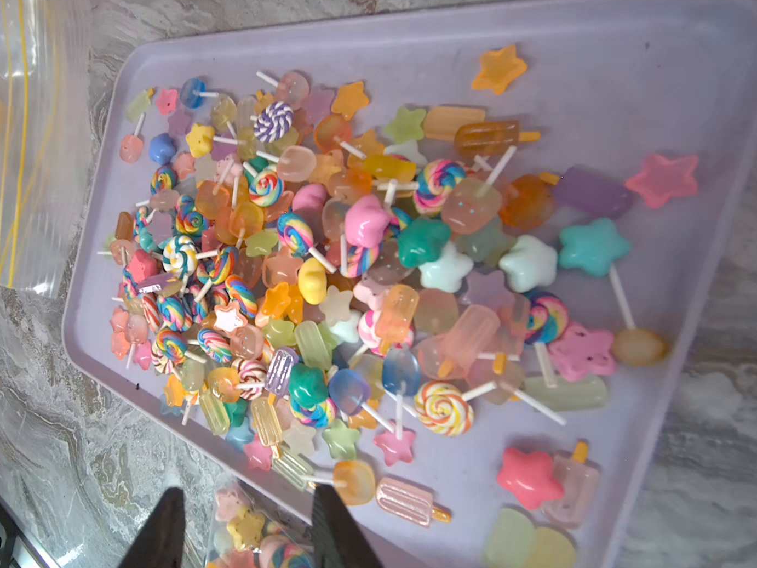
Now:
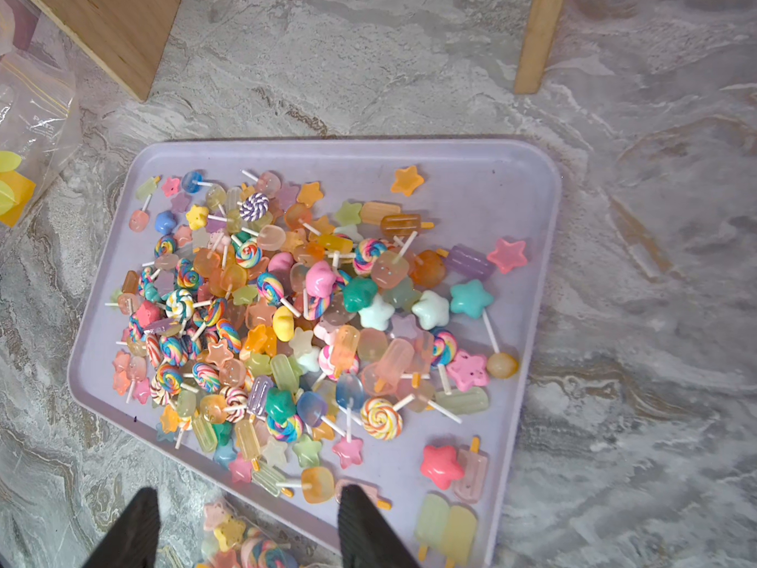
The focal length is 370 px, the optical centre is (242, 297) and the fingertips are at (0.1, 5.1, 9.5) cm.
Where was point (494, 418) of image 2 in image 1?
[616, 419]
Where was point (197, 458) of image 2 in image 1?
[207, 437]
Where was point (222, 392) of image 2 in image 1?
[235, 364]
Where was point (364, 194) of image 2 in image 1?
[430, 95]
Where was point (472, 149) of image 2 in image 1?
[612, 10]
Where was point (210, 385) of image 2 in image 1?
[219, 355]
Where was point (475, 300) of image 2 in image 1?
[600, 250]
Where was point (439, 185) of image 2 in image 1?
[550, 73]
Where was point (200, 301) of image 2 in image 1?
[205, 251]
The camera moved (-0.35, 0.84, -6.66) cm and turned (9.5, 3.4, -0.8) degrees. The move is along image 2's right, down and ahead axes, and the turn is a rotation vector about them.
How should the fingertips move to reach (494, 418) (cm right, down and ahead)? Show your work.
Match in image 1: (616, 419)
Lens distortion: small
Corrected for the turn = (616, 419) rotated by (-9.5, -3.4, 0.8) degrees = (596, 487)
Shift in x = 596 - 494 = 102 px
Pixels from centre = 596 - 242 = 354 px
Depth = (focal length × move right - pixels from centre × move ahead) / shift = (370 × (-0.35) - 354 × (-6.66)) / 102 = (-129.5 - (-2357.64)) / 102 = 2228.14 / 102 = 21.8 cm
Right of the camera ≈ 14.8 cm
Down from the camera ≈ 6.7 cm
Offset = (right, down, depth) - fingertips = (14.8, 6.7, 21.8) - (0.1, 5.1, 9.5) = (14.7, 1.6, 12.3) cm
Between the fingers? no
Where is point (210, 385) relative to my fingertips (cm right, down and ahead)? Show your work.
Match in image 1: (219, 355)
Lens distortion: small, but non-square pixels can throw off triangulation
Estimated depth ≈ 29.6 cm
Right of the camera ≈ -2.6 cm
Down from the camera ≈ 6.5 cm
Offset = (right, down, depth) - fingertips = (-2.6, 6.5, 29.6) - (0.1, 5.1, 9.5) = (-2.7, 1.4, 20.1) cm
Between the fingers? no
